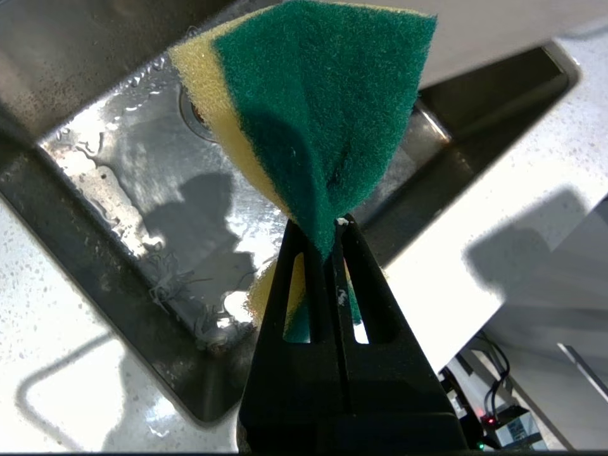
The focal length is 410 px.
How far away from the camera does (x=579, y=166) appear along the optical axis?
1.409 ft

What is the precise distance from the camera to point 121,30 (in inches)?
19.31

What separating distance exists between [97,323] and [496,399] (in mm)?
983

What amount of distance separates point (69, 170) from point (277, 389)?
0.581 metres

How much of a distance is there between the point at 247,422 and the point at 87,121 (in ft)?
1.970

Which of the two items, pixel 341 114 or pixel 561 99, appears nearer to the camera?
pixel 341 114

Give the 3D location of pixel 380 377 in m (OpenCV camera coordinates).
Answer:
(0.013, 0.026, 0.073)

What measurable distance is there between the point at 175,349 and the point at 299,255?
1.215 ft

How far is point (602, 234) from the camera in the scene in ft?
1.890

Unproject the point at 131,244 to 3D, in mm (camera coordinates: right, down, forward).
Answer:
(-233, 22, 545)

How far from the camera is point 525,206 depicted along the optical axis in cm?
41.1

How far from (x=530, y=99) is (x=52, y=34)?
53.5cm

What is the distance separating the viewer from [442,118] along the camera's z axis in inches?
24.58

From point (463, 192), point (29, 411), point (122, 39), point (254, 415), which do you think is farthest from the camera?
point (122, 39)

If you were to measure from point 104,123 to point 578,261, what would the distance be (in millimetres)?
737

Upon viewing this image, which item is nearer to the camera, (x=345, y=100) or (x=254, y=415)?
(x=254, y=415)

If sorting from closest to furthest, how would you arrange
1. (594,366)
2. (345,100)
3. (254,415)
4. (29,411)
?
(254,415)
(345,100)
(29,411)
(594,366)

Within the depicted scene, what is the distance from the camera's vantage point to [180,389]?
34.4 cm

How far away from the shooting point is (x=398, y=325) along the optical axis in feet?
0.277

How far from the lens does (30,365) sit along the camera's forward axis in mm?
305

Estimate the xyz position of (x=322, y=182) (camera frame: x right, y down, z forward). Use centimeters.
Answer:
(0.4, -1.0, 9.4)

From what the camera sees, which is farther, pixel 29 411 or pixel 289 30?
pixel 29 411

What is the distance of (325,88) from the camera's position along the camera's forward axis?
86 mm
